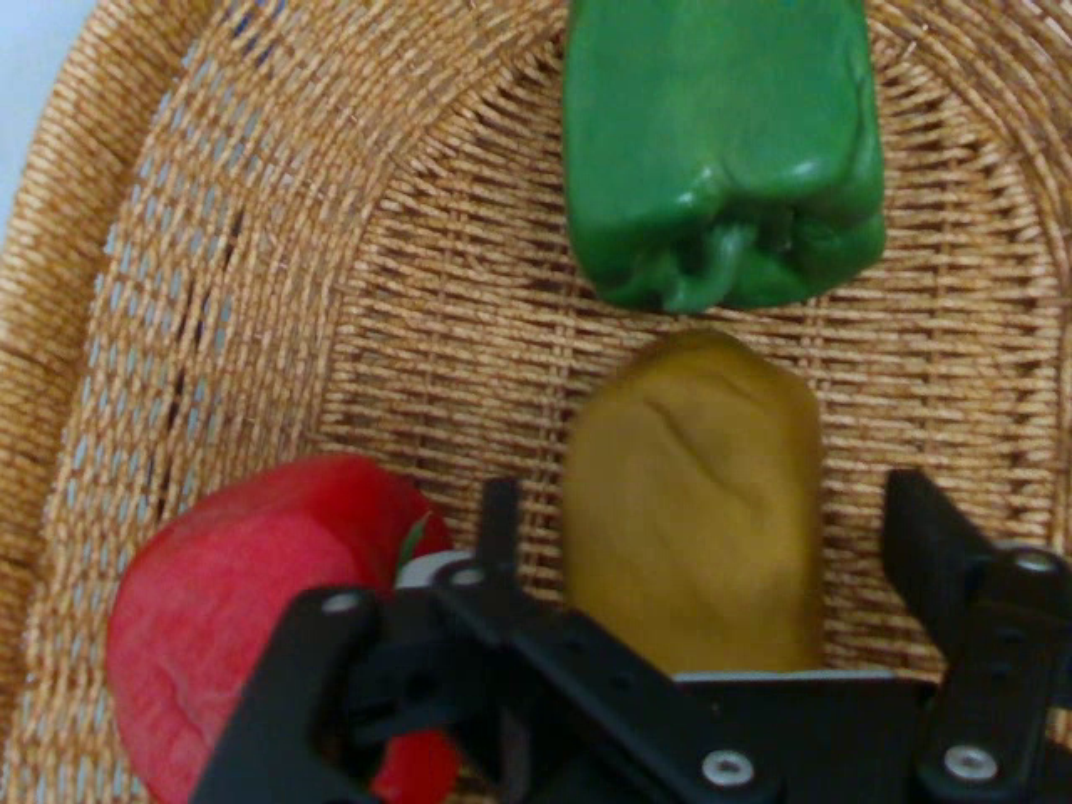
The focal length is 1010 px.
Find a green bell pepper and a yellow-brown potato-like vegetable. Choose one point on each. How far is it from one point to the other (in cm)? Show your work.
Green bell pepper: pixel (721, 144), depth ~ 19.2 cm
Yellow-brown potato-like vegetable: pixel (695, 503), depth ~ 19.7 cm
Offset in the image plane ~ 6.8 cm
Depth offset = 19.7 - 19.2 = 0.5 cm
Distance = sqrt(offset in the image plane**2 + depth offset**2) = sqrt(6.8**2 + 0.5**2) = 6.8 cm
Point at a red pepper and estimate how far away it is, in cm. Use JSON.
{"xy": [252, 620], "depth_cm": 18.6}
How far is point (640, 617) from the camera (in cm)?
19.6
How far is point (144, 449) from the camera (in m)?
0.25
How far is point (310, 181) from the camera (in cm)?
27.2
